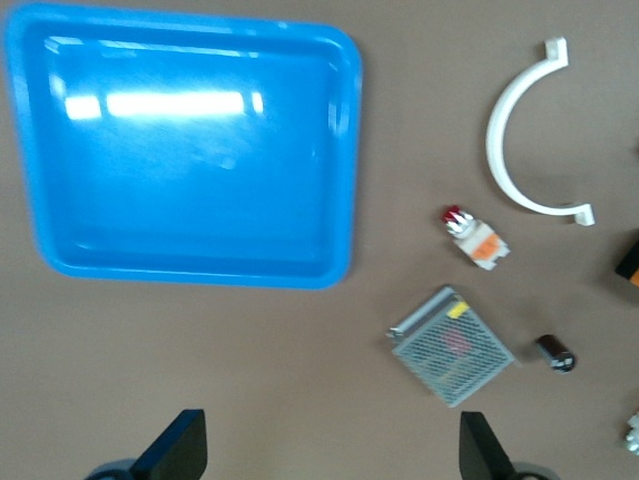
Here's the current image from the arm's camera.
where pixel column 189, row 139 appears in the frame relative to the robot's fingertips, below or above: above
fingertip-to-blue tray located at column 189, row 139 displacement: 171 millimetres left, 176 millimetres up and 308 millimetres forward
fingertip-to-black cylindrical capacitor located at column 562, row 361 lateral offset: 250 millimetres right
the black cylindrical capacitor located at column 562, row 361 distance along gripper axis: 339 millimetres
